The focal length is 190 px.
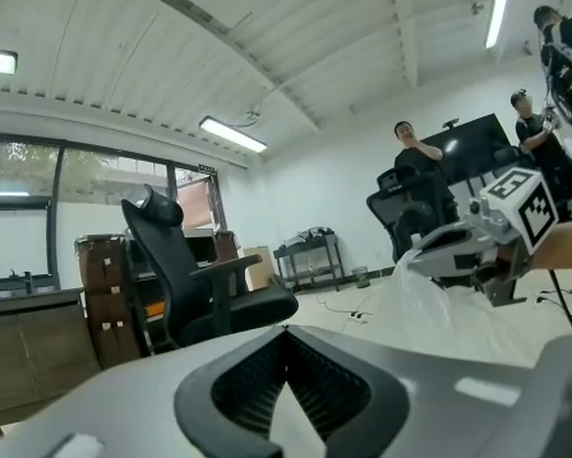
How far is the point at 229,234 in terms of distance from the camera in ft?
5.971

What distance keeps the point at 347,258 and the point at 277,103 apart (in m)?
2.643

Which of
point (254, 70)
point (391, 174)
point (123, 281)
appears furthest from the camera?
point (254, 70)

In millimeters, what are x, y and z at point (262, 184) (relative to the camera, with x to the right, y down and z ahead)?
(-476, -901, 3824)

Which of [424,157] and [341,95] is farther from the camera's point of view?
[341,95]

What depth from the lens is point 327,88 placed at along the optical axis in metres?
2.540

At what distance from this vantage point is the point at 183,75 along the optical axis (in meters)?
1.766

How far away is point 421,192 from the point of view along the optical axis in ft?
3.675

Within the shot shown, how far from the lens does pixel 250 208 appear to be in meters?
3.675

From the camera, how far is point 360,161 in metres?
2.924

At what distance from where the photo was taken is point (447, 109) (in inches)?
86.02

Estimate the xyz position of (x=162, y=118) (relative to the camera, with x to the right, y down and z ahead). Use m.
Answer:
(-1.727, -1.577, 2.260)

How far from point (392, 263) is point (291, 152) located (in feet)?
8.774

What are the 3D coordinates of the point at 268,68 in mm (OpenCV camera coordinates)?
(-217, -1994, 2008)

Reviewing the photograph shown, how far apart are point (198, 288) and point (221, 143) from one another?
314.6 centimetres

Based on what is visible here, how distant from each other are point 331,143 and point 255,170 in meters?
1.592

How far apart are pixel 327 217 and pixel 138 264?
2712 millimetres

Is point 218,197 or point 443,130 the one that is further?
point 218,197

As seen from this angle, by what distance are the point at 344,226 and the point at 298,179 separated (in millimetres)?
1222

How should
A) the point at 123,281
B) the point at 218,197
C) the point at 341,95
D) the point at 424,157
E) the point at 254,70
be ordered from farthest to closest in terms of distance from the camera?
1. the point at 218,197
2. the point at 341,95
3. the point at 254,70
4. the point at 424,157
5. the point at 123,281

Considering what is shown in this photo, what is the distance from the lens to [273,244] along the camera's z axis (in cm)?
365.5

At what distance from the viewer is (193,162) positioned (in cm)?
310.5
